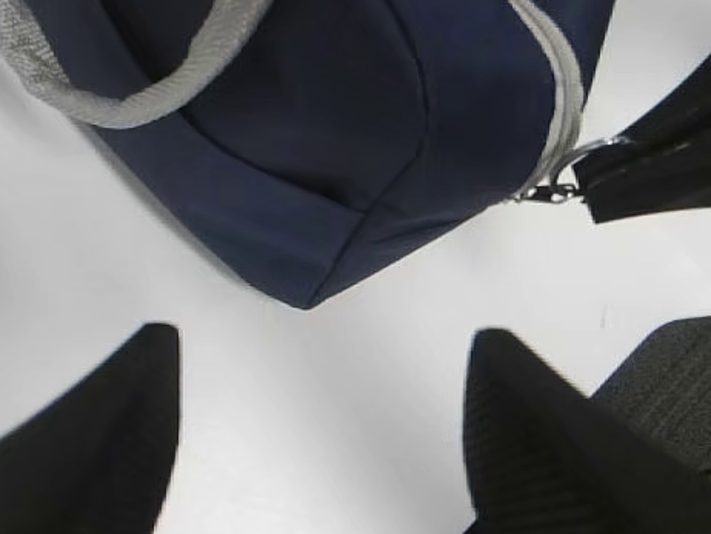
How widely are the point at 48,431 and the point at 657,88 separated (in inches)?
17.11

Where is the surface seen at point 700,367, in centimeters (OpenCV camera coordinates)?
(50.3, 14.3, 115.9)

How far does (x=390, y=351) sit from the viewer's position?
1.245ft

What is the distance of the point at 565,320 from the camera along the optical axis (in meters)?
0.41

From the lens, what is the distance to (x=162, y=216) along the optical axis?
0.36 metres

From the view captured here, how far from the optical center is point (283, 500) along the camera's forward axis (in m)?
0.36

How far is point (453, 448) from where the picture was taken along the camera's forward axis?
37.9 centimetres

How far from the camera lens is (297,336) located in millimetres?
369

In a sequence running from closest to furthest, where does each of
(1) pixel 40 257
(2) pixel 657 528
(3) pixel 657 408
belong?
(2) pixel 657 528, (1) pixel 40 257, (3) pixel 657 408

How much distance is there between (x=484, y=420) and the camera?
0.372 ft

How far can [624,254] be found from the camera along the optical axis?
1.384ft

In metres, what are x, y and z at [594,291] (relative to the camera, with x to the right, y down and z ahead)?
(0.127, 0.012, 0.414)

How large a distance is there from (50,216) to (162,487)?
0.27 meters

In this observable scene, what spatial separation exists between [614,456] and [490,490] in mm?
30

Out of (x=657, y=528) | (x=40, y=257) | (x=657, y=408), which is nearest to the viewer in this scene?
(x=657, y=528)

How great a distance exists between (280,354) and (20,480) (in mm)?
293

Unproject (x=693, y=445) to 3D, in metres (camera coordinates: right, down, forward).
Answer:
(0.481, 0.252, 1.144)

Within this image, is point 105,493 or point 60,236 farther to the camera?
point 60,236

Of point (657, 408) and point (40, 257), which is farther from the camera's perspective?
point (657, 408)

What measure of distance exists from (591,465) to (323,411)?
290 millimetres

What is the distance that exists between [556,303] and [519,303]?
0.069ft

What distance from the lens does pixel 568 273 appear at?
0.41 meters
